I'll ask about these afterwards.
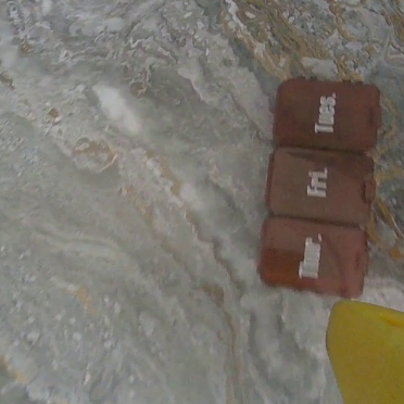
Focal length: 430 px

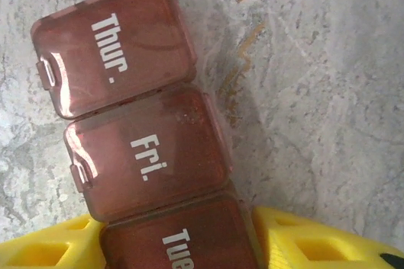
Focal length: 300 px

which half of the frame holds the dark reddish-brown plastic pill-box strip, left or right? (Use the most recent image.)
left

